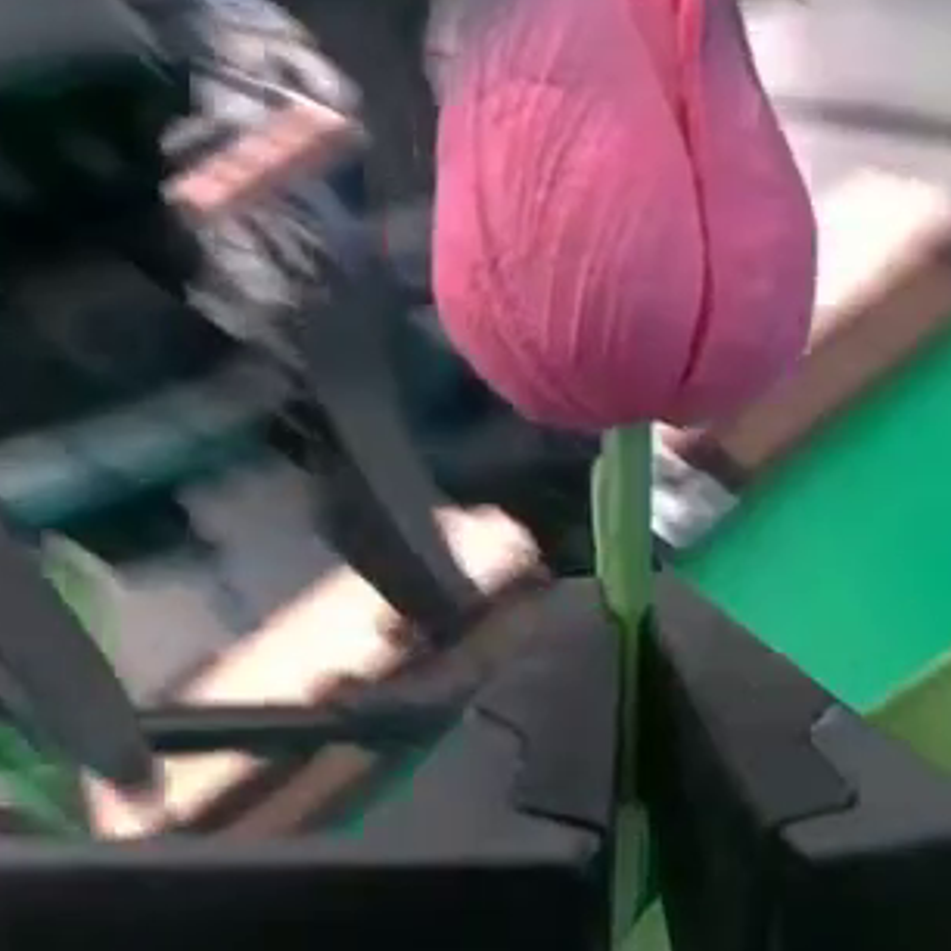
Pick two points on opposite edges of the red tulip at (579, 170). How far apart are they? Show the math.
Physical size ≈ 3.3 cm
Endpoints: (436, 170), (797, 170)
Size in the image = 797 - 436 = 361 px
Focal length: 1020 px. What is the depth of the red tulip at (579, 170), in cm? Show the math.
Distance = focal length · physical size / size in the image = 1020 · 3.3 / 361 = 9.3 cm
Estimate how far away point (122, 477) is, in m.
0.206
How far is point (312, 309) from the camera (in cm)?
20.3
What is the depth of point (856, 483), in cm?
58.9
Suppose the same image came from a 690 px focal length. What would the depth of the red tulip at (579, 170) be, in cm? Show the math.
Distance = focal length · physical size / size in the image = 690 · 3.3 / 361 = 6.3 cm
